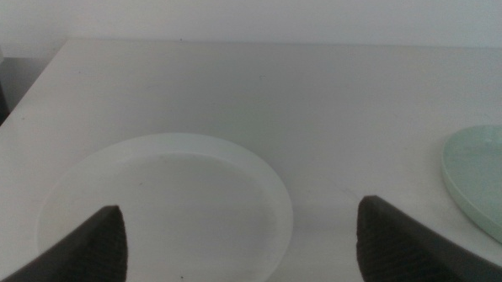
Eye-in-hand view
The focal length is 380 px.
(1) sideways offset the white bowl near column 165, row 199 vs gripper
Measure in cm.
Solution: left 6
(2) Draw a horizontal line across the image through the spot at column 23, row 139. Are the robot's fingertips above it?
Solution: no
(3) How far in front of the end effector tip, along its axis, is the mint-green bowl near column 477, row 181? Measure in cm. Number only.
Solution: 23
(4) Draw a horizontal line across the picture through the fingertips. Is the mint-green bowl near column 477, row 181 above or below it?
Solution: above
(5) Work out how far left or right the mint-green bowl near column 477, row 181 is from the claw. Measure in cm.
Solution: right 23
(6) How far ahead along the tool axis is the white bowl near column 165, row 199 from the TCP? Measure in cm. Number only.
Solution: 19
